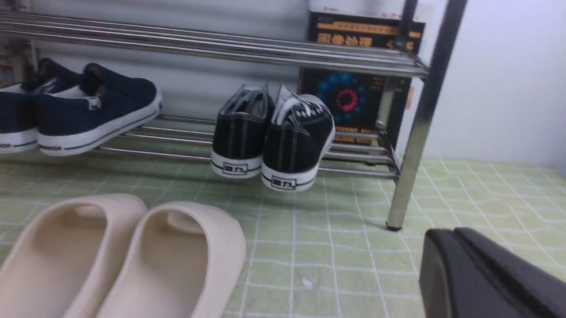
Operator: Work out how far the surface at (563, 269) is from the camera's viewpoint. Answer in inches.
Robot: 19.3
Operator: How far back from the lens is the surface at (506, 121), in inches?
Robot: 30.3
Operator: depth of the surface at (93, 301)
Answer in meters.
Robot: 0.355
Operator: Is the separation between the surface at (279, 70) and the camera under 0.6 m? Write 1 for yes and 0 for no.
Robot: 0
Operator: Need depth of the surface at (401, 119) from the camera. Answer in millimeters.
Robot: 735
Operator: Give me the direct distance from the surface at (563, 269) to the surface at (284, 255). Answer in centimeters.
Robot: 34.3
